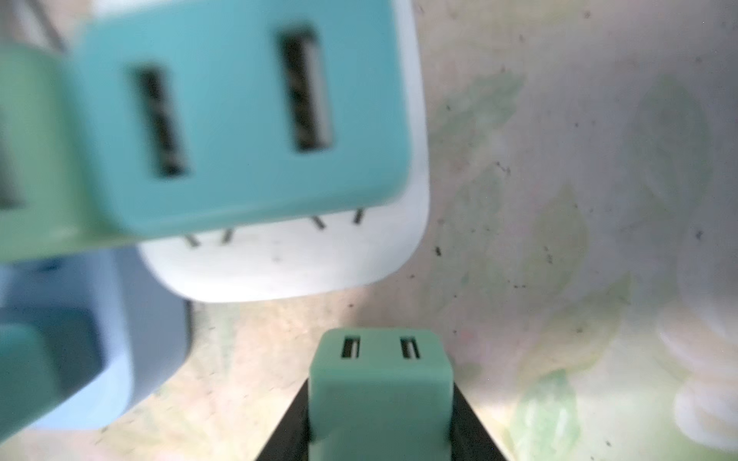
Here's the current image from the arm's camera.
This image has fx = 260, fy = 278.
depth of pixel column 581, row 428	11 centimetres
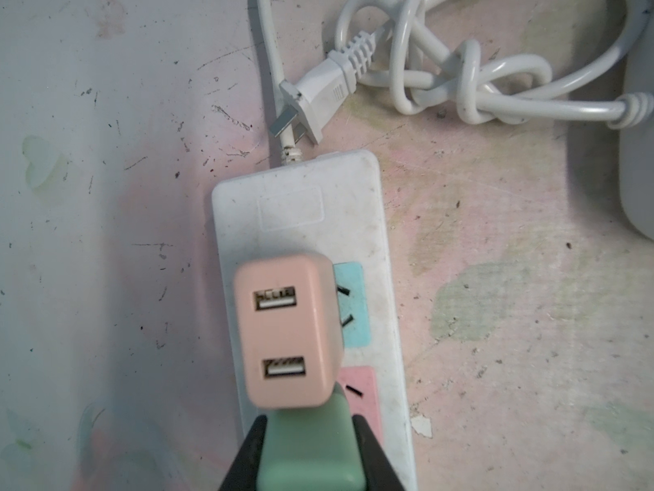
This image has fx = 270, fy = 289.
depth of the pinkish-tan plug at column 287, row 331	8 centimetres
